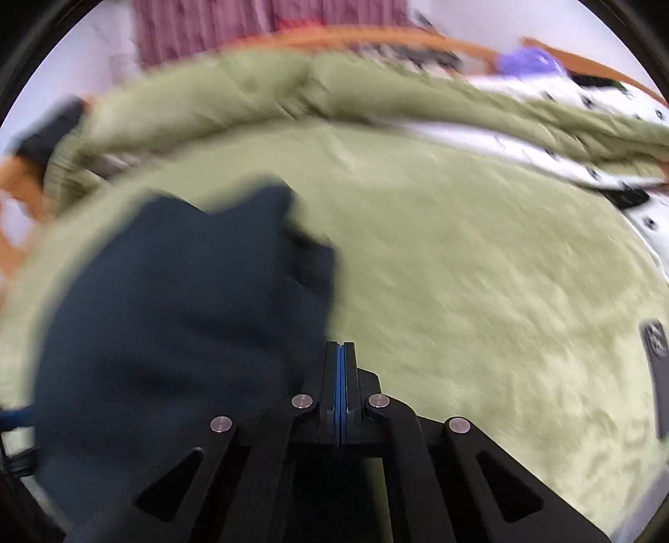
120 mm: is the surface at (511,290) farther than that from the camera? Yes or no?
yes

Tell me if the surface at (381,157) is farther away than the surface at (337,224). Yes or no?
yes

Estimate the camera's range to the surface at (251,169). (Unit: mm) Number only.
356

Looking at this photo, what's the depth of the surface at (338,133)? (Unit: mm) Number only.
423

What's the distance to the surface at (422,82) from the camera position? (Unit: mm) Number only.
365

Could you estimate how far the surface at (220,87) is from the camera? (Unit: mm) Number only.
404

